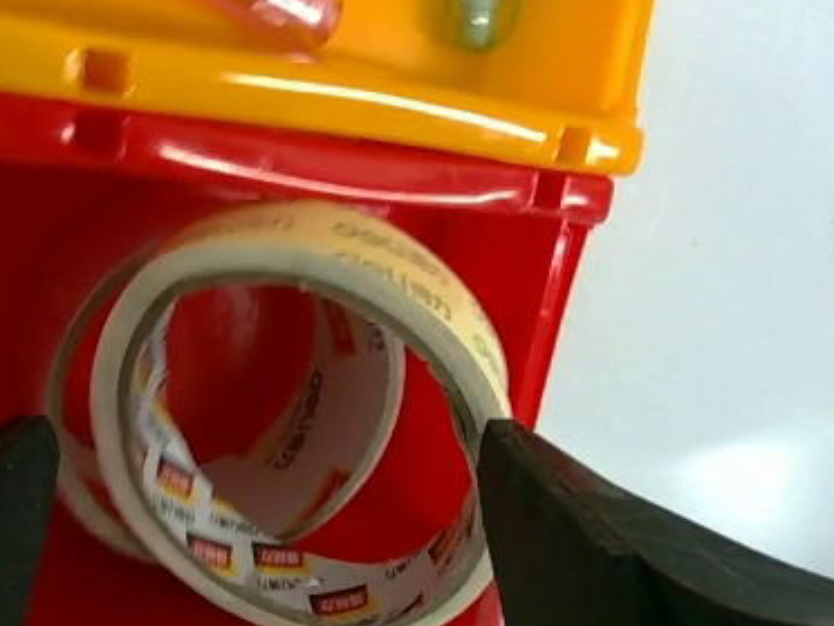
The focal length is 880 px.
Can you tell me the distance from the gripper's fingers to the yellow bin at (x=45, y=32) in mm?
71 millimetres.

